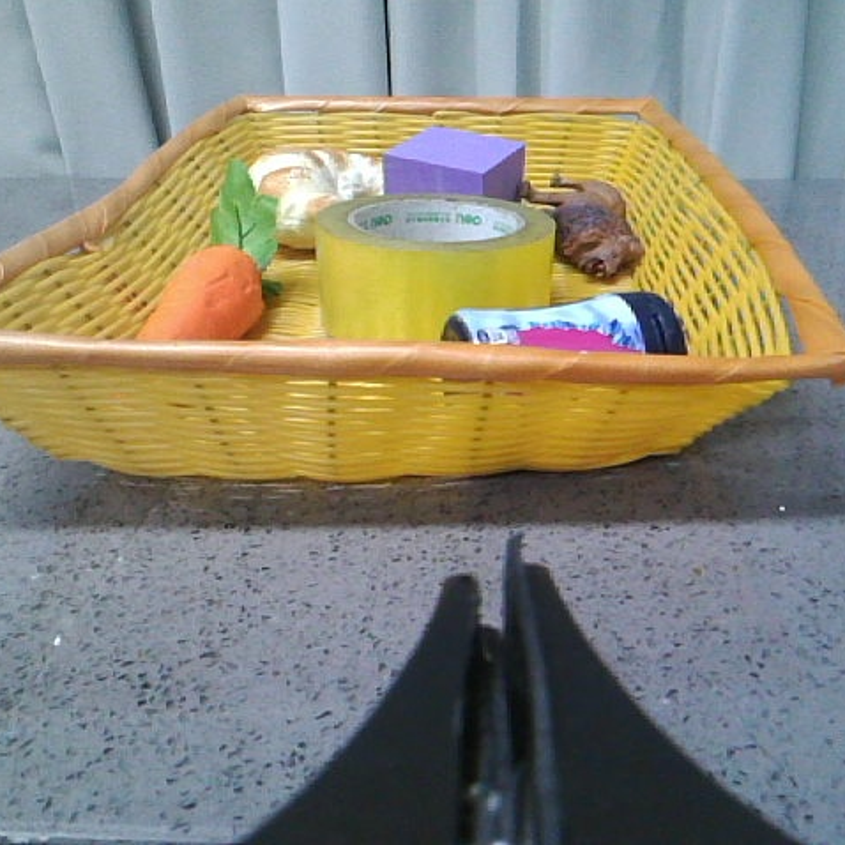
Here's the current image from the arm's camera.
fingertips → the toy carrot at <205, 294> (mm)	290
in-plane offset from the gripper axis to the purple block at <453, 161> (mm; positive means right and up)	[-21, 28]
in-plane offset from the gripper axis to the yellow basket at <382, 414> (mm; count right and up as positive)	[-34, -25]
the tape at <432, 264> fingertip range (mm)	257
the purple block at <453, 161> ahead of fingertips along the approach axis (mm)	375
